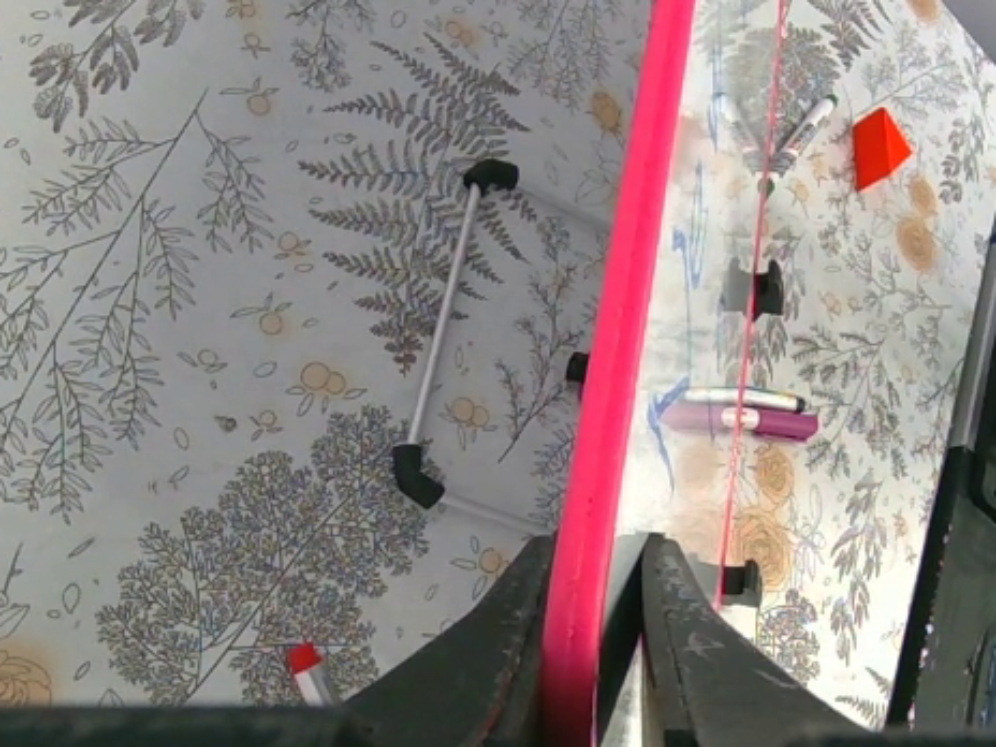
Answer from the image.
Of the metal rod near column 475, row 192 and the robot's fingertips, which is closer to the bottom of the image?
the robot's fingertips
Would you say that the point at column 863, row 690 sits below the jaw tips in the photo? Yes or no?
yes
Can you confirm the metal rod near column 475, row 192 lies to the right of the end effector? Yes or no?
no
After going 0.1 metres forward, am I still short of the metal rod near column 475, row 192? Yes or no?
yes
